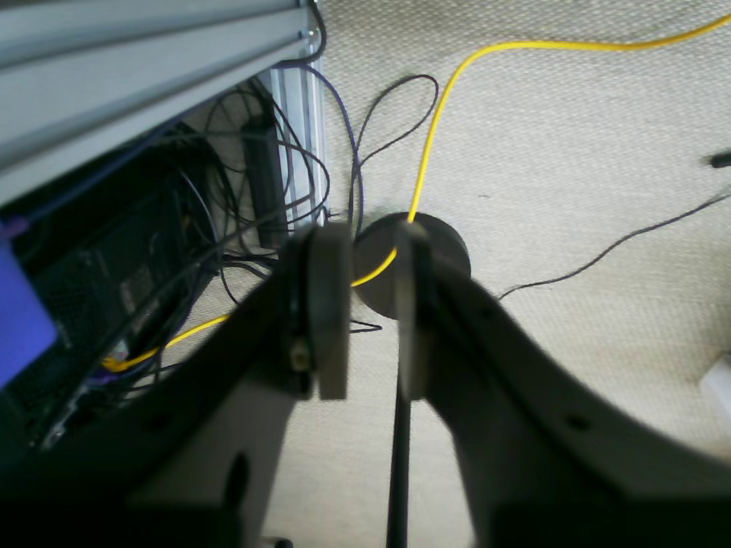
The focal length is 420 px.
Q: For this image, determine the depth of pixel 499,26. Tell me briefly.
A: It's about 0.527 m away.
Q: Find the distance between pixel 499,26 and pixel 263,29. Tell me briefly.
A: They're about 0.319 m apart.
Q: Who is nearer to the camera, pixel 330,162 or pixel 670,424? Tell me briefly.
A: It looks like pixel 330,162 is nearer.
Q: What's the depth to pixel 340,514? Tell me briefly.
A: 1.274 m or so.
Q: From the camera, how far is pixel 263,29? Tell me briefly.
A: 0.369 m or so.
Q: For pixel 293,34 and pixel 65,60, which is farther from the camera? Tell me briefly.
A: It would be pixel 293,34.
